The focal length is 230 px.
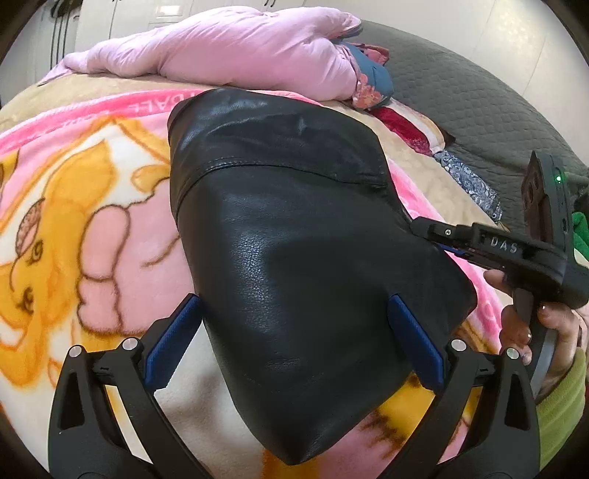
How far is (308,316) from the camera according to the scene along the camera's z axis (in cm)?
9.6

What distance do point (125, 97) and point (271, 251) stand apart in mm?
495

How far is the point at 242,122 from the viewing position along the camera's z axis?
15.8 centimetres

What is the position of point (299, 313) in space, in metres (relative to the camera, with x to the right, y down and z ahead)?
(0.002, 0.034, 0.095)

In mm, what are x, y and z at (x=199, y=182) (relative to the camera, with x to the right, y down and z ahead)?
(-57, -31, 126)

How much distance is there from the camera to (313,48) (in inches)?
20.43

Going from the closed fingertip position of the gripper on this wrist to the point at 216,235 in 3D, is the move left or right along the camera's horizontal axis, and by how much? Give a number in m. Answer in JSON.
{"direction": "left", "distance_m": 0.039}

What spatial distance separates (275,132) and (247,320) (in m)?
0.134

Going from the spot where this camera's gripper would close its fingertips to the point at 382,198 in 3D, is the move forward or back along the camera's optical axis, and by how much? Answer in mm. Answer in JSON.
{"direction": "forward", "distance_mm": 51}

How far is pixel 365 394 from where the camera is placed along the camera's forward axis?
0.280ft

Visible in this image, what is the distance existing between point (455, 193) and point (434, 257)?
0.621 meters

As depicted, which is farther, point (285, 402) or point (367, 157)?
point (367, 157)

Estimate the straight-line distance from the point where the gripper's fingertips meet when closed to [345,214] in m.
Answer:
0.058

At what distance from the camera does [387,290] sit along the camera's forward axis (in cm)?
11.7

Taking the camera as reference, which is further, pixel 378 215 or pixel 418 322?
pixel 378 215

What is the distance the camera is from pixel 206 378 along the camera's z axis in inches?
4.77

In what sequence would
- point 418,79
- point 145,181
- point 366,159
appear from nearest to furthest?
point 366,159, point 145,181, point 418,79

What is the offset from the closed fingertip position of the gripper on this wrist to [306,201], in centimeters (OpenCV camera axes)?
(0.7, -5.5, 0.3)

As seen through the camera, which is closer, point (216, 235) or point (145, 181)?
point (216, 235)

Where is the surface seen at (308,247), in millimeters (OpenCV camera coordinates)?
(7, 6, 113)

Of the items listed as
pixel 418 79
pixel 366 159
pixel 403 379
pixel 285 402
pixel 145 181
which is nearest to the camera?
pixel 285 402

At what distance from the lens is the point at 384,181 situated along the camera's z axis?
0.185 metres

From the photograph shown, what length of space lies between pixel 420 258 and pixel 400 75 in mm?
1352

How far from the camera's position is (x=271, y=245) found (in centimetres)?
10.7

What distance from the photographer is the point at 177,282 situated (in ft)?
0.532

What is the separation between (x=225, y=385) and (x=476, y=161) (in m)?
1.178

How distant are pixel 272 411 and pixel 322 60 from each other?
809mm
